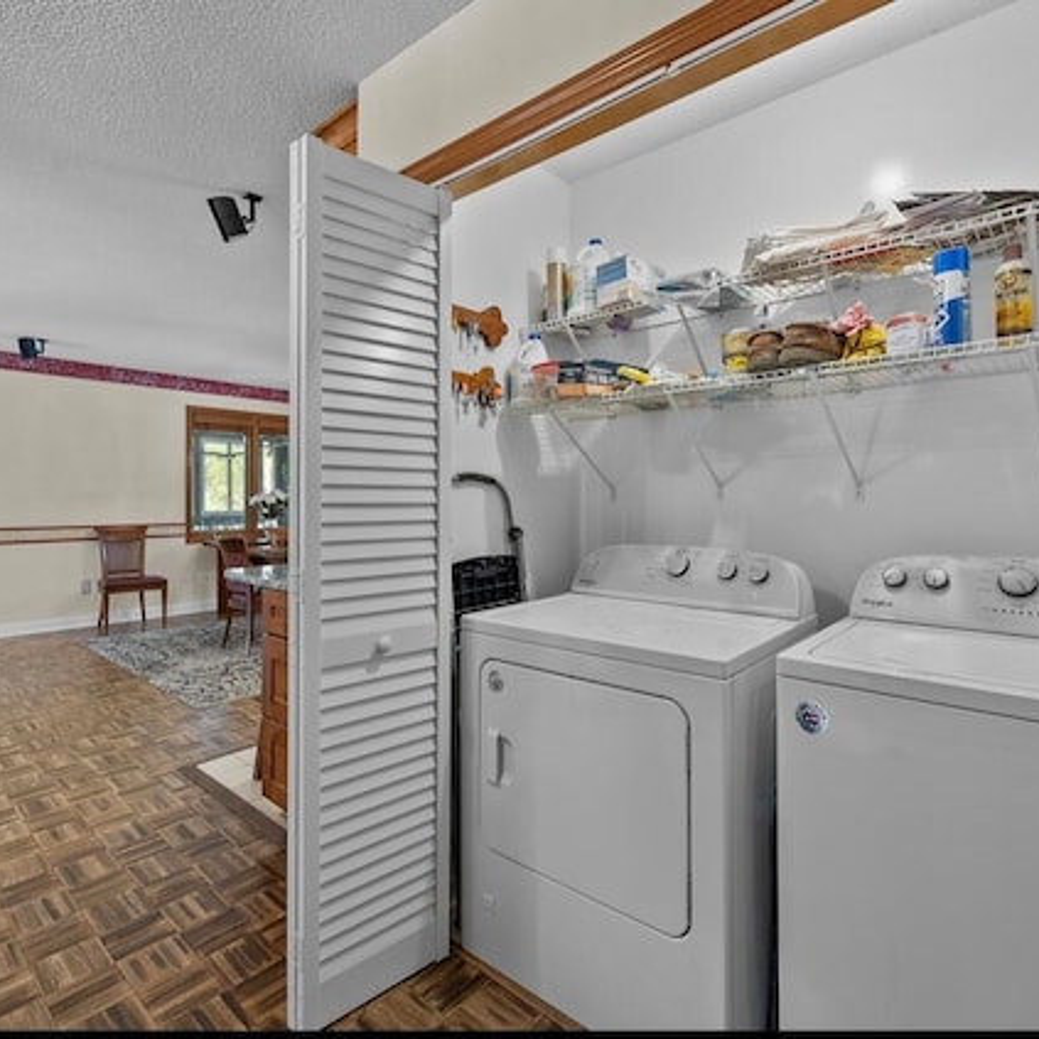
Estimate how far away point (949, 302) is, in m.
1.364
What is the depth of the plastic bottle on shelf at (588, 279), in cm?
201.2
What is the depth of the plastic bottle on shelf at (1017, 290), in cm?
131.2
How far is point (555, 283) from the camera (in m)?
2.073
